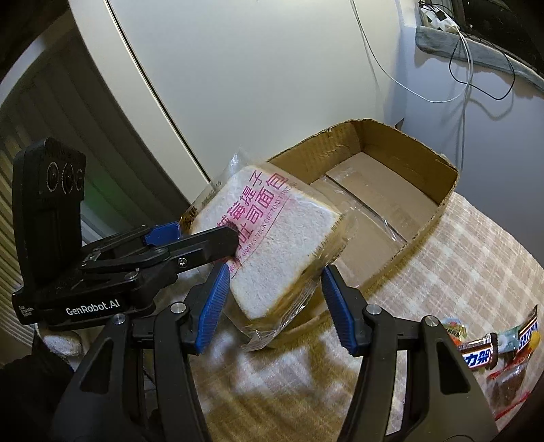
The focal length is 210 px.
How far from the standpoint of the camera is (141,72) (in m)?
0.153

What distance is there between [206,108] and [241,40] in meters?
0.102

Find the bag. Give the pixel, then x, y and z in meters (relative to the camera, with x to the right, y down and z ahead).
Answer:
(272, 245), at (0.000, 0.017, 0.116)

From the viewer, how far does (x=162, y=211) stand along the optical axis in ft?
1.265

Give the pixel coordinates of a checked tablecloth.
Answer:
(442,265)

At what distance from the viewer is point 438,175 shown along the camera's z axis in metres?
0.181

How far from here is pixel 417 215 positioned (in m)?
0.203

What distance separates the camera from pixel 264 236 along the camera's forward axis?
12.0cm

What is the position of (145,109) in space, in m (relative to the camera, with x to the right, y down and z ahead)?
(-0.138, -0.115, 0.174)

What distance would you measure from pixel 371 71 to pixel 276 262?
18.52 inches

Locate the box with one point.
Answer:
(425, 218)

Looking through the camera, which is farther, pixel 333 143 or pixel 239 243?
pixel 333 143

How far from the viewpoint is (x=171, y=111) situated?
0.200m

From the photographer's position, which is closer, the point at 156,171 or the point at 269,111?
the point at 269,111

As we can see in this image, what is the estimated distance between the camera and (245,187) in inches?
5.58

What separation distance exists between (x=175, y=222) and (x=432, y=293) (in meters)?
0.252

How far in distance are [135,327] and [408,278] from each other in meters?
0.221

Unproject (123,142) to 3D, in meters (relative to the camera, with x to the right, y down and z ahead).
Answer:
(-0.254, -0.124, 0.274)

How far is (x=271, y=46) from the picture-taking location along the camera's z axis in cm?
21.8

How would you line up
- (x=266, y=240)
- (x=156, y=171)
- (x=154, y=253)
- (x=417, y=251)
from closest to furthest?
(x=154, y=253)
(x=266, y=240)
(x=417, y=251)
(x=156, y=171)
